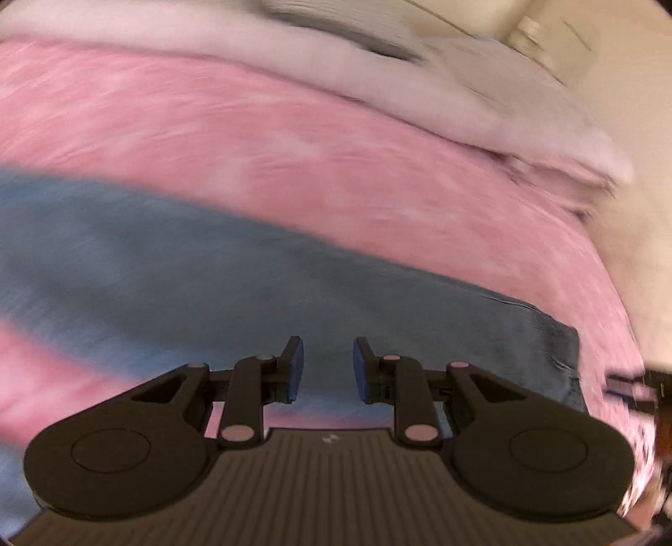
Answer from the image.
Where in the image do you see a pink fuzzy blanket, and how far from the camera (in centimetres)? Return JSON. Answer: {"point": [293, 156], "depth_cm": 42.3}
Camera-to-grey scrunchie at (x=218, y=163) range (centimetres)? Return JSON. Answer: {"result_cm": null}
